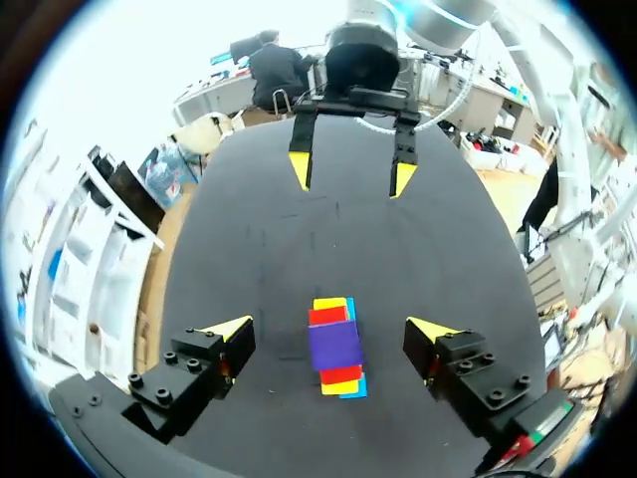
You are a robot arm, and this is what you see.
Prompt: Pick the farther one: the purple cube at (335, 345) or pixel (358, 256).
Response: pixel (358, 256)

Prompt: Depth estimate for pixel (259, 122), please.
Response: 2142 mm

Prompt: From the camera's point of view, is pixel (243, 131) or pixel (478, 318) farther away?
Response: pixel (243, 131)

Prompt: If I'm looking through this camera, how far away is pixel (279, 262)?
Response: 320 mm

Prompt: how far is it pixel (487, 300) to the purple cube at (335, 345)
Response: 264 mm

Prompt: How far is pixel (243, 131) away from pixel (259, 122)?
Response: 1991 mm

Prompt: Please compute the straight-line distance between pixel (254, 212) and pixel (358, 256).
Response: 213 mm

